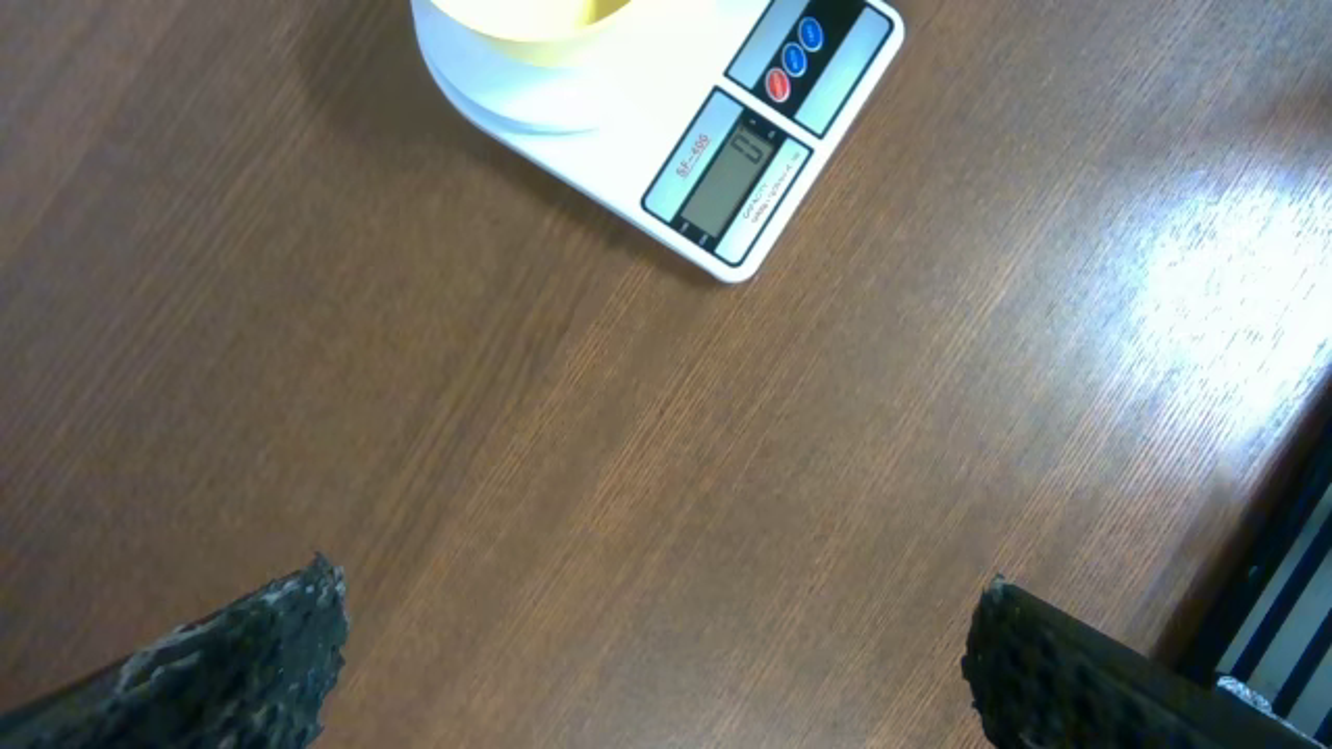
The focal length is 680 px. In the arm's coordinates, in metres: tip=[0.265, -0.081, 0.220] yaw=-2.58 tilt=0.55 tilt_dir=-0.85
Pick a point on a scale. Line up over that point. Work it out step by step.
Scale: at (692, 134)
Going straight down, the gripper lands at: (709, 486)
Gap right in the picture ≈ -0.008 m
Gap up in the picture ≈ 0.163 m
Picture right, in the arm's axes = (cos(yaw), sin(yaw)) = (cos(-2.58), sin(-2.58)) = (-0.846, -0.533)
Picture up, in the arm's axes = (-sin(yaw), cos(yaw)) = (0.533, -0.846)
Move = gap right * picture right + gap up * picture up = -0.008 * (-0.846, -0.533) + 0.163 * (0.533, -0.846) = (0.094, -0.134) m
Goal = tip + move = (0.265, -0.081) + (0.094, -0.134) = (0.359, -0.215) m
Distance to move = sqrt(0.094^2 + (-0.134)^2) = 0.164 m
Lined up to begin with (within 0.02 m)? 0.164 >= 0.02, so no
